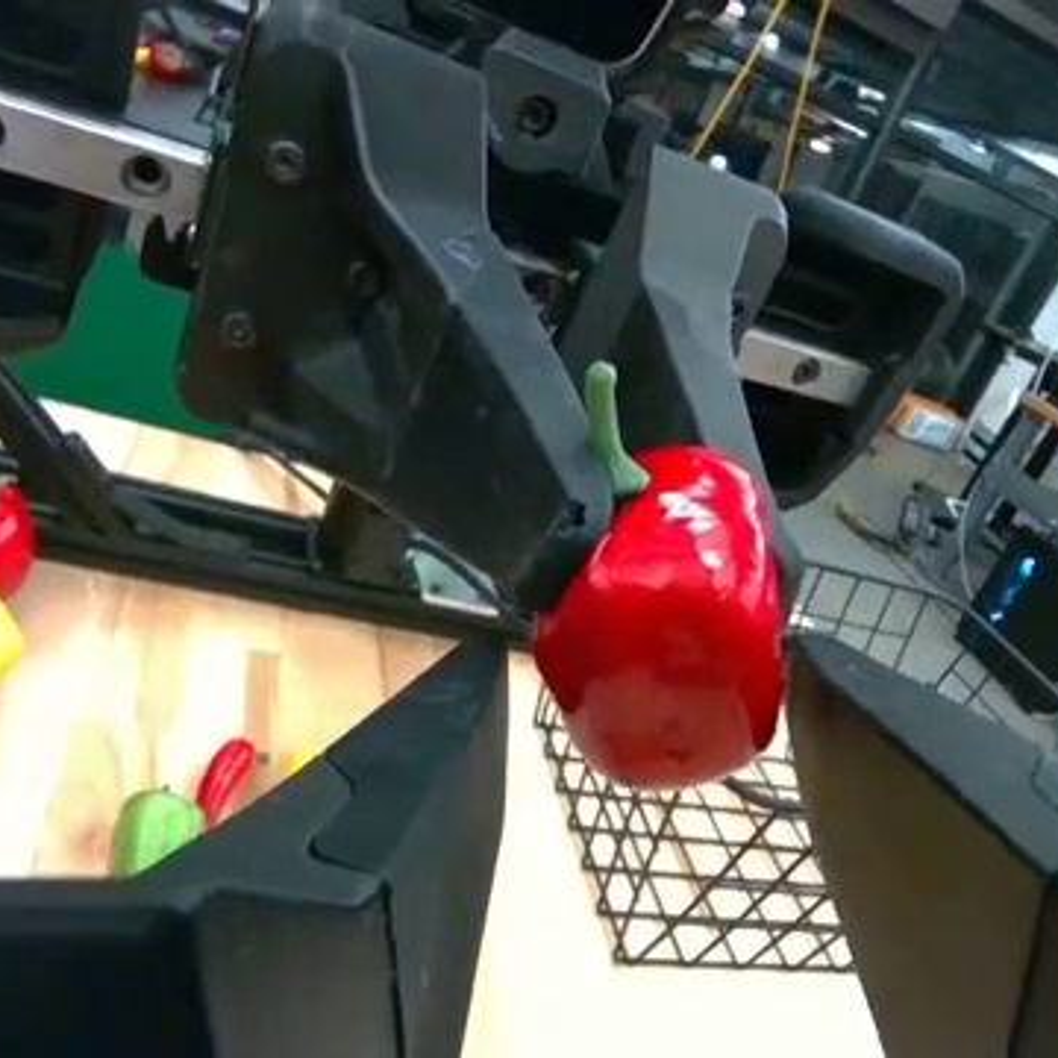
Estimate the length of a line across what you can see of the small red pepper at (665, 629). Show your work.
True size ≈ 3.6 cm
Endpoints: (634, 782), (702, 448)
Size in pixels = √((702 − 634)² + (782 − 448)²) = 341 px
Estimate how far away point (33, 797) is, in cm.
36.0
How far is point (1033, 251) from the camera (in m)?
4.92
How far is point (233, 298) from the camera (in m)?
0.13
